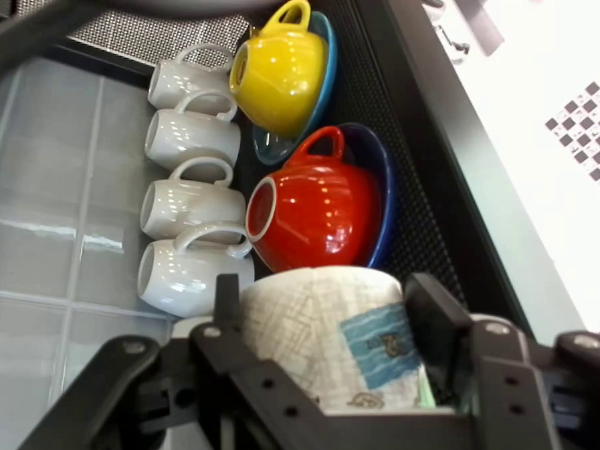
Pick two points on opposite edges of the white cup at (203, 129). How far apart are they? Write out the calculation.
Physical size ≈ 11.4 cm
Edges: (147, 133), (238, 127)
Size in pixels = sqrt((238 - 147)^2 + (133 - 127)^2) = 91 px
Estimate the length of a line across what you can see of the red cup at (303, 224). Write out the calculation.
Physical size ≈ 9.0 cm
Edges: (259, 256), (371, 175)
Size in pixels = sqrt((371 - 259)^2 + (256 - 175)^2) = 138 px
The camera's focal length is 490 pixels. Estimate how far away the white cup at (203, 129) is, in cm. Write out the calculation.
Distance = focal length * physical size / size in pixels = 490 * 11.4 / 91 = 61.4 cm
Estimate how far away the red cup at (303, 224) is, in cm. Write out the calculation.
Distance = focal length * physical size / size in pixels = 490 * 9.0 / 138 = 32.0 cm
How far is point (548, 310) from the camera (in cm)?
22.5
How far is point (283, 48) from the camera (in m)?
0.409
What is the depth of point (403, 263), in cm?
29.3
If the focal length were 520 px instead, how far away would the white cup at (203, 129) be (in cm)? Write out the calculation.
Distance = focal length * physical size / size in pixels = 520 * 11.4 / 91 = 65.1 cm
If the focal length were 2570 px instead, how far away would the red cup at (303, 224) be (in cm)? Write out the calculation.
Distance = focal length * physical size / size in pixels = 2570 * 9.0 / 138 = 167.6 cm
